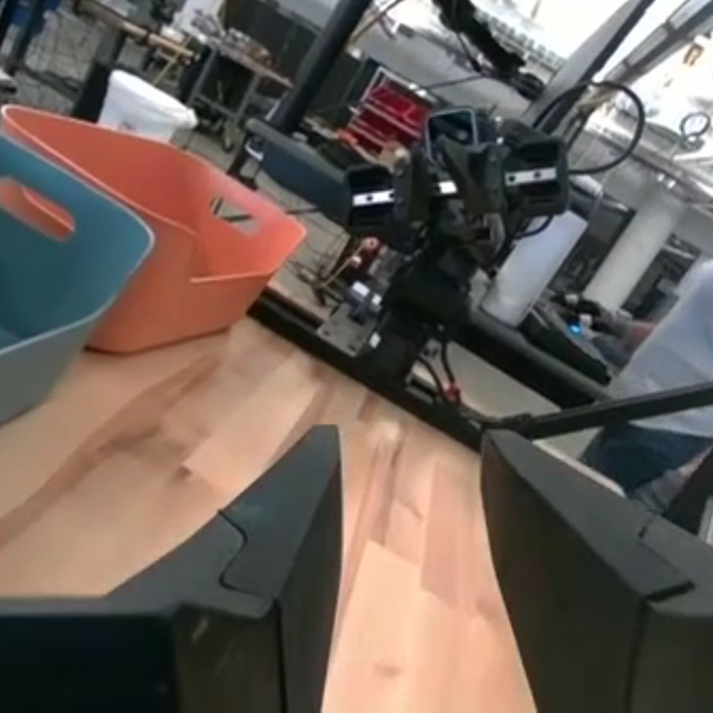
Q: Looking at the gripper, is the orange bin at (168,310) off to its left or its right?
A: left
Q: At what distance from the camera does the orange bin appear in cm? Round it.
A: roughly 52 centimetres
